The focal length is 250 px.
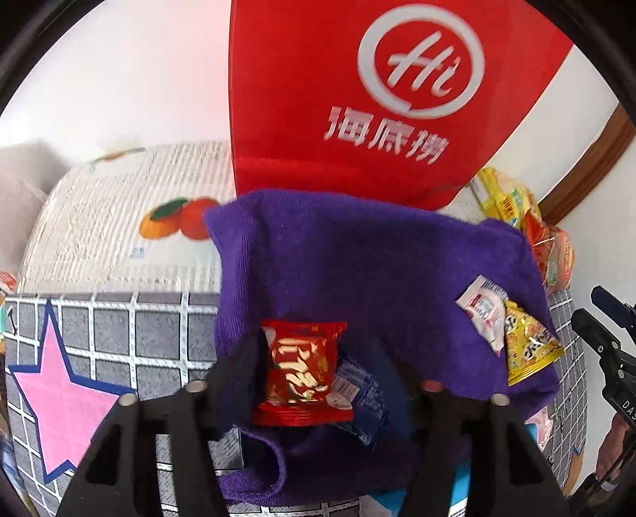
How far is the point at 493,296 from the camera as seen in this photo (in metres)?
0.191

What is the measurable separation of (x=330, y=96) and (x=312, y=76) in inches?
0.74

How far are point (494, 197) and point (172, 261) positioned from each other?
39.1cm

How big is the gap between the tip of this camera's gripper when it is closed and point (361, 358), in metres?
0.051

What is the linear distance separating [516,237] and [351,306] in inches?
9.40

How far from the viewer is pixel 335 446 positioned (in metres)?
0.134

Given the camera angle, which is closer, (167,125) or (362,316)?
(362,316)

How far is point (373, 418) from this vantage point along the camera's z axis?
0.131 m

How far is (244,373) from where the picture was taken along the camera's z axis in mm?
89

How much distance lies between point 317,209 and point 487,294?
182 millimetres

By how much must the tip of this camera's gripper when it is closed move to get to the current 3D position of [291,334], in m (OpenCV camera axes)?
(-0.013, -0.001, 0.011)

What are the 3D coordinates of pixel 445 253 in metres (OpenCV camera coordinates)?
(0.129, -0.023, 0.214)

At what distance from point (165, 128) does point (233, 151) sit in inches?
5.77

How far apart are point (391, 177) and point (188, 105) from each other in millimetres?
225

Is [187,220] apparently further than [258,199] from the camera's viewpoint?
Yes

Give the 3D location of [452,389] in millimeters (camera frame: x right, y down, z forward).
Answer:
(117, 95, 166)

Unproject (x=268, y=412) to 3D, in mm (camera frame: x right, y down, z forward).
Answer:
(-24, 73, 115)

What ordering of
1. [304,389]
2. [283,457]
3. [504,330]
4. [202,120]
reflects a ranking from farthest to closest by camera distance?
[202,120]
[504,330]
[304,389]
[283,457]

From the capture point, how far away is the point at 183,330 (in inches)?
5.86

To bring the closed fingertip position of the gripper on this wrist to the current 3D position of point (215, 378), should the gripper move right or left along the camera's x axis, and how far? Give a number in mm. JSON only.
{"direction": "left", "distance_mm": 36}

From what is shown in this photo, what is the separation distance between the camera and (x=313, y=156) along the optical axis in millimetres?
169

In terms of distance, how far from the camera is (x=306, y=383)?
0.397 feet

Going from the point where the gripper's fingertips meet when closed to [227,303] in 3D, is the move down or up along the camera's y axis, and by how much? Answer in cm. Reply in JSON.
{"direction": "up", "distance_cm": 1.9}

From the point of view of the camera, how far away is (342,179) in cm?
19.0

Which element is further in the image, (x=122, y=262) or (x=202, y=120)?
(x=202, y=120)

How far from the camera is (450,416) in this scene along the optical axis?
5.8 centimetres

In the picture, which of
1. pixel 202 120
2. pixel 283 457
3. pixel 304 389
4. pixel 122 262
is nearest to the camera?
pixel 283 457
